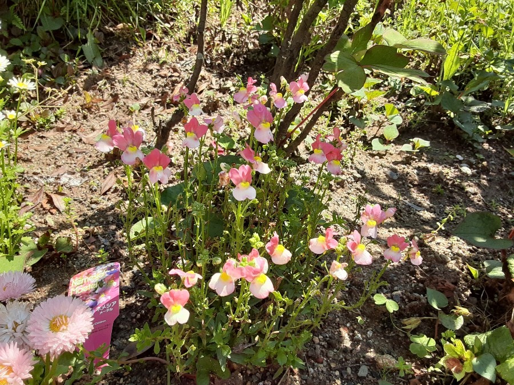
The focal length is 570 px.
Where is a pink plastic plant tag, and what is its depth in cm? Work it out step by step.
Pixel: (99, 301)
Opposite edges: (97, 266), (103, 357)
Apparent size = sqrt((103 - 97)^2 + (357 - 266)^2) = 91 px
Real size: about 9.5 cm
Distance from the camera = focal length * real size / apparent size = 570 * 9.5 / 91 = 59.5 cm
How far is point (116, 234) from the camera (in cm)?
70.3
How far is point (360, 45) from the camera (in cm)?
56.1
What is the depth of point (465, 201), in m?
0.797
